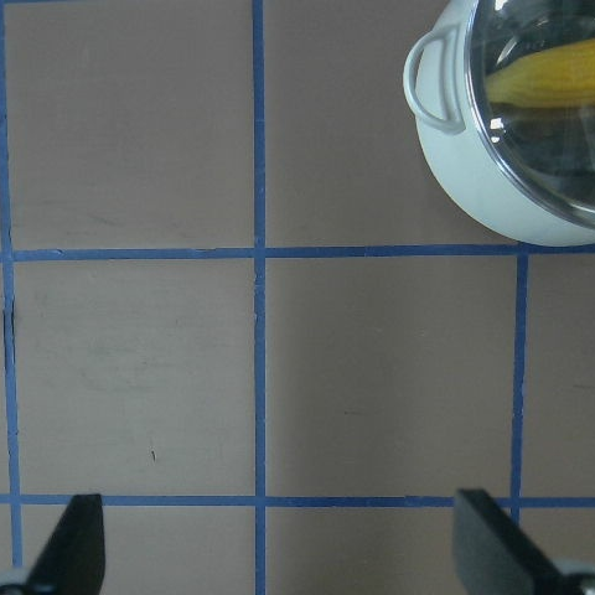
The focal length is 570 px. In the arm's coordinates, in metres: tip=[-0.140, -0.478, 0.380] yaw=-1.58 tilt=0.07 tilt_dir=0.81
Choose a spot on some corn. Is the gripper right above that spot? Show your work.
Corn: at (574, 74)
Where the gripper would land: (264, 337)
Offset right in the image ≈ 0.231 m
Offset up in the image ≈ 0.208 m
Image right, in the arm's axes = (cos(yaw), sin(yaw)) = (cos(-1.58), sin(-1.58)) = (-0.009, -1.000)
Image up, in the arm's axes = (-sin(yaw), cos(yaw)) = (1.000, -0.009)
Move = offset right · image right + offset up · image up = 0.231 · (-0.009, -1.000) + 0.208 · (1.000, -0.009) = (0.206, -0.233) m
Target = tip + move = (-0.140, -0.478) + (0.206, -0.233) = (0.066, -0.711) m
Length of the move = √(0.206² + (-0.233)²) = 0.311 m
Lined up (within 0.02 m)? 0.311 ≥ 0.02, so no
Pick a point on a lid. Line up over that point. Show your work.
Lid: at (543, 58)
Where the gripper would land: (264, 337)
Offset right in the image ≈ 0.210 m
Offset up in the image ≈ 0.222 m
Image right, in the arm's axes = (cos(yaw), sin(yaw)) = (cos(-1.58), sin(-1.58)) = (-0.009, -1.000)
Image up, in the arm's axes = (-sin(yaw), cos(yaw)) = (1.000, -0.009)
Move = offset right · image right + offset up · image up = 0.210 · (-0.009, -1.000) + 0.222 · (1.000, -0.009) = (0.220, -0.212) m
Target = tip + move = (-0.140, -0.478) + (0.220, -0.212) = (0.080, -0.690) m
Length of the move = √(0.220² + (-0.212)²) = 0.306 m
Lined up before moving (within 0.02 m)? 0.306 ≥ 0.02, so no
